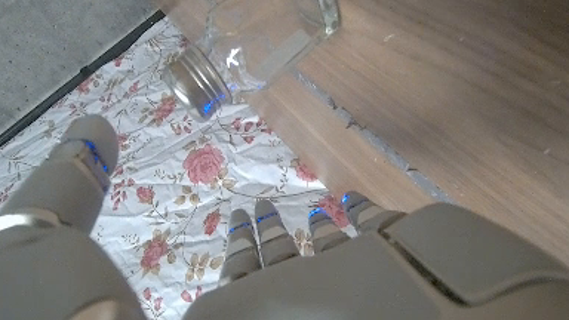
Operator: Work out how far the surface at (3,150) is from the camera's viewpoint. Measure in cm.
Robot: 84.9 centimeters.
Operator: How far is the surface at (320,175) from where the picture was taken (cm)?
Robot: 51.8 centimeters.
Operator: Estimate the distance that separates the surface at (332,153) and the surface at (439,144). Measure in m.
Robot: 0.192 meters.
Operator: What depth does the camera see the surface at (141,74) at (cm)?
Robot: 82.2 centimeters.
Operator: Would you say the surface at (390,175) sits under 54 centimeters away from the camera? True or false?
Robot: True.
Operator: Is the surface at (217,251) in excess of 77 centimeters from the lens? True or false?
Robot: False.
